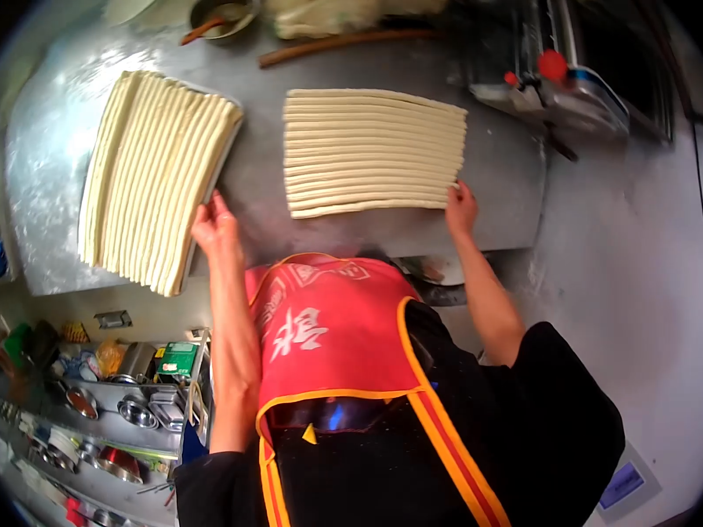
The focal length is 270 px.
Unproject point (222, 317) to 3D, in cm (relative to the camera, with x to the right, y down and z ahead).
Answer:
(-19.8, 8.1, 37.4)

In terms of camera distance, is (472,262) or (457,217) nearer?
(472,262)

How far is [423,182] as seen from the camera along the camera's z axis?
0.586 m

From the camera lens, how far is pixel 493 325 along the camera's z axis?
0.410m

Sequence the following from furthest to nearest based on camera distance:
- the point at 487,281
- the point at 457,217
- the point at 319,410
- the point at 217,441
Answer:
the point at 457,217, the point at 487,281, the point at 217,441, the point at 319,410

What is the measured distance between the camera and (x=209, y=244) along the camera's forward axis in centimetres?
40.4

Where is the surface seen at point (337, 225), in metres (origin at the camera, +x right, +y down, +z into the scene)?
(-0.032, -0.085, 0.600)

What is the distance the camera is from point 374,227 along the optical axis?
631 millimetres

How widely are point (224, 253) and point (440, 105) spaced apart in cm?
53.9

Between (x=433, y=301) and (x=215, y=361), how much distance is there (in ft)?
2.546

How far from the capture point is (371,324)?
0.295 meters

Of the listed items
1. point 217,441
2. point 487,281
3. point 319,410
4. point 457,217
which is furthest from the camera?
point 457,217

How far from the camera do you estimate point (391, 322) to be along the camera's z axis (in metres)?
0.302

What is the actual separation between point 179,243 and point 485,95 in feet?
2.392

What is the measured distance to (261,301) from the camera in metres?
0.475

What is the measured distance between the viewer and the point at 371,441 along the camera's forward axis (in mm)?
173

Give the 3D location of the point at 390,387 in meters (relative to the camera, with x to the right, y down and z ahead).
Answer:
(0.032, 0.104, 0.207)

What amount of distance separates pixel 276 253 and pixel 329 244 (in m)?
0.124

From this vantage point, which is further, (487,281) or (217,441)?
(487,281)

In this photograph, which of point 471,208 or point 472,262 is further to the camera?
point 471,208

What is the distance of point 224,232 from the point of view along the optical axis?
0.413 meters

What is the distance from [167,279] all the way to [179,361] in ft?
3.309

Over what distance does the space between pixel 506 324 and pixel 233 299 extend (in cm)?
44.9
